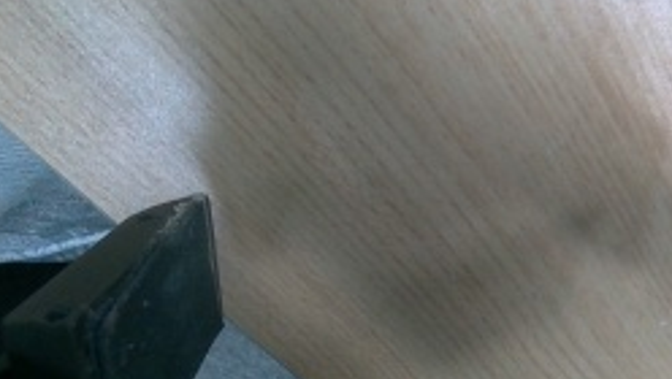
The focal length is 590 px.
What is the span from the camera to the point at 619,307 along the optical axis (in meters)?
0.10

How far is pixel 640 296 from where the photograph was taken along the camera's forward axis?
0.10 meters

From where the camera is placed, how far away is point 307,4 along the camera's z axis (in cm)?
8.6

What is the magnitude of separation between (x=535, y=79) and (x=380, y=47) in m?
0.02

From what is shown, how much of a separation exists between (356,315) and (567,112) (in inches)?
2.09

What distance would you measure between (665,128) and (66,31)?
0.09 meters

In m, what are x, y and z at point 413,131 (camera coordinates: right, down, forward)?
(0.012, -0.009, 0.093)

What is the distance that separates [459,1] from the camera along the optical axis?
0.08 metres

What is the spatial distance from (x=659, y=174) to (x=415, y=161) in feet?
0.14

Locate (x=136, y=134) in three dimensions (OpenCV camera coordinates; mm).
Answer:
(-31, -9, 99)

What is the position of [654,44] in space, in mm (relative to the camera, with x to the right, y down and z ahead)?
(48, -22, 83)

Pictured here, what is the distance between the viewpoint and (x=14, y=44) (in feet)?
0.31

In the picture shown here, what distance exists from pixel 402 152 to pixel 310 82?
0.060ft

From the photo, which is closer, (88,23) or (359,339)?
(88,23)

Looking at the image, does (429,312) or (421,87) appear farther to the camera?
(429,312)

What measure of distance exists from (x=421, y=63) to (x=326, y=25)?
0.01 meters

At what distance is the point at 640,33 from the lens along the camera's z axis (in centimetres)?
8.3

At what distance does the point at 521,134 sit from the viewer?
0.09 meters

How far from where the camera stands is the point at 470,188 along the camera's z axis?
0.10 meters

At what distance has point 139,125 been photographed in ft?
0.32

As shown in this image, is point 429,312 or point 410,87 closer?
point 410,87
